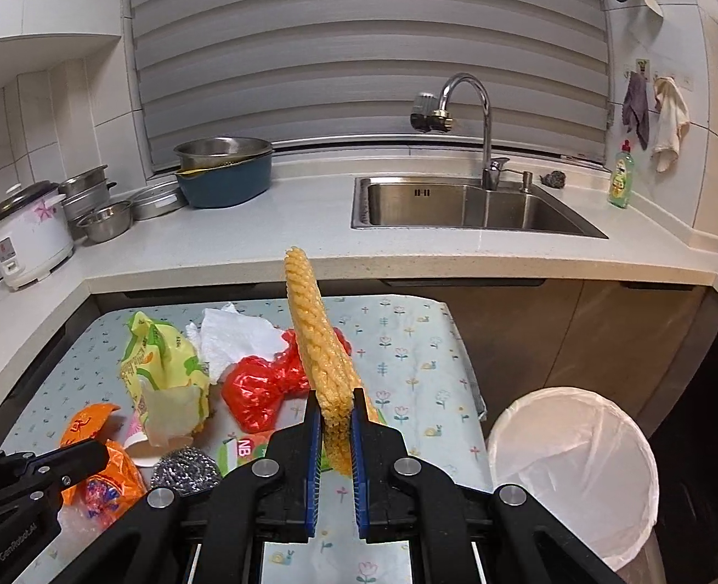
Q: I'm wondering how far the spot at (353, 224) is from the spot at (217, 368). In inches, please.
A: 15.2 in
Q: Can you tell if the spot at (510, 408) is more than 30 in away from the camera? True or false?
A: false
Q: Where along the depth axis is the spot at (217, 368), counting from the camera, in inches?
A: 14.1 in
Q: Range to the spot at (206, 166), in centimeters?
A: 74.9 cm
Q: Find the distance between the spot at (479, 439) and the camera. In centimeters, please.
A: 31.2 cm
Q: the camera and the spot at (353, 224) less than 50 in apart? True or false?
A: true
